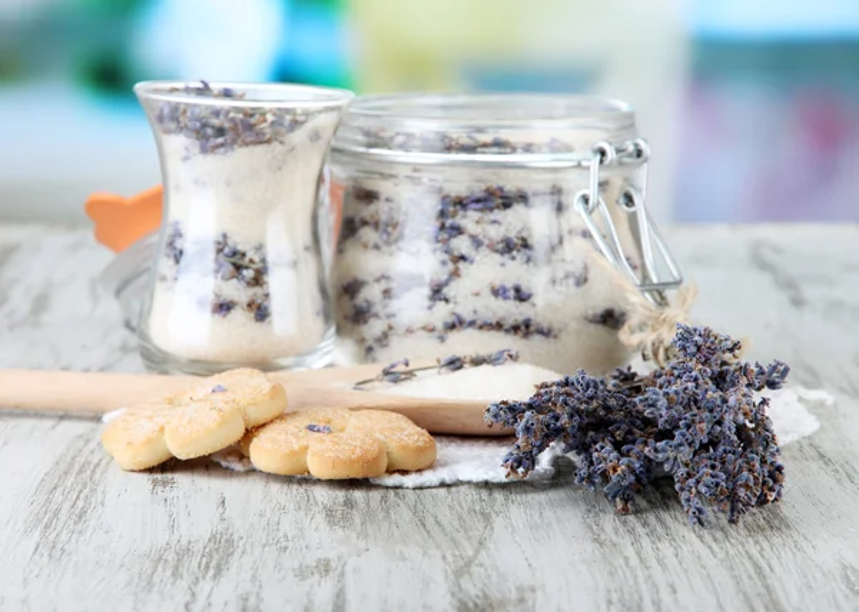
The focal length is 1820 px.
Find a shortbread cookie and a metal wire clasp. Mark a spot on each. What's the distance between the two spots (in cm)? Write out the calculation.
Shortbread cookie: at (340, 443), depth ≈ 50.8 cm
Metal wire clasp: at (639, 223), depth ≈ 60.0 cm
Offset across the image ≈ 11.5 cm
Depth offset = 60.0 − 50.8 = 9.2 cm
Straight-line distance = √(offset across the image² + depth offset²) = √(11.5² + 9.2²) = 14.7 cm
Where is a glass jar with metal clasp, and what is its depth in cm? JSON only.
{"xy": [491, 229], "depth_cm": 57.6}
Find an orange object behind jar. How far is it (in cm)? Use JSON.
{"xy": [146, 216], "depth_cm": 64.8}
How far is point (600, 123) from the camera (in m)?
0.586
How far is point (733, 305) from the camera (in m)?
0.753
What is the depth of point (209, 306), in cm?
57.4
